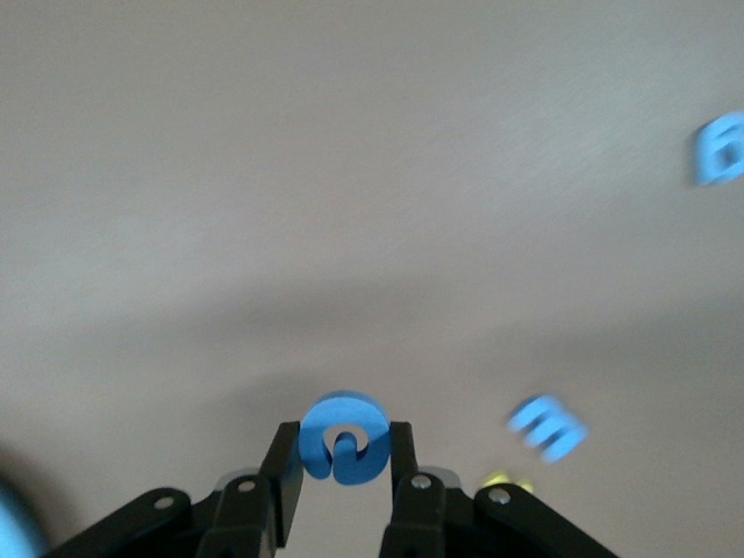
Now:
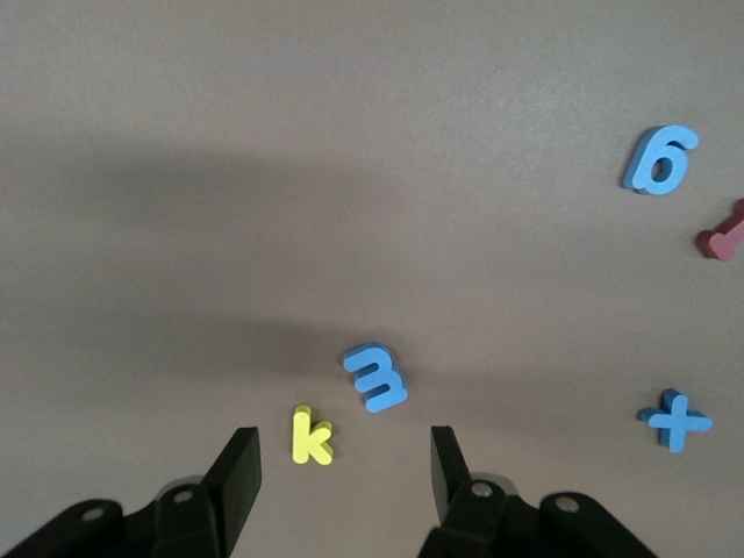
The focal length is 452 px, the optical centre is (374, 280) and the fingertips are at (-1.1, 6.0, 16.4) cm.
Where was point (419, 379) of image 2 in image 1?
[591, 414]
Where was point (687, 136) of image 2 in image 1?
[739, 118]
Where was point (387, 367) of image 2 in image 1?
[558, 412]
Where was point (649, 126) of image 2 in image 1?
[696, 127]
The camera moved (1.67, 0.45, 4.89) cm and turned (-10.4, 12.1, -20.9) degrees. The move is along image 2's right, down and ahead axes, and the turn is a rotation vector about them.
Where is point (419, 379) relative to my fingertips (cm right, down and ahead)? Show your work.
In image 1: (591, 414)
Lens distortion: small, but there's too little parallax to triangulate reliably
Estimated depth ≈ 25.2 cm
Right of the camera = (x − centre x) × depth / focal length = (419 − 374) × 25.2 / 452 = 2.5 cm
Down from the camera = (y − centre y) × depth / focal length = (379 − 280) × 25.2 / 452 = 5.5 cm
From the fingertips = (right, down, depth) − fingertips = (2.5, 5.5, 25.2) − (-1.1, 6.0, 16.4) = (3.6, -0.5, 8.8) cm
Is that point where the fingertips would close? no
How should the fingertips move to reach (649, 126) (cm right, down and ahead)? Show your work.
In image 1: (696, 127)
Lens distortion: small
Without the rotation = (696, 127) rotated by (10.4, -12.1, 20.9) degrees = (626, 161)
Parallax in y = 161 − 126 = 35 px
Pixels from centre = 161 − 280 = -119 px
Depth = (focal length × move down − pixels from centre × move ahead) / parallax = (452 × 0.45 − (-119) × 4.89) / 35 = (203.4 − (-581.91)) / 35 = 785.31 / 35 = 22.4 cm
Right of the camera ≈ 13.8 cm
Down from the camera ≈ -7.8 cm
From the fingertips = (right, down, depth) − fingertips = (13.8, -7.8, 22.4) − (-1.1, 6.0, 16.4) = (14.9, -13.8, 6.0) cm
Is that point where the fingertips would close? no
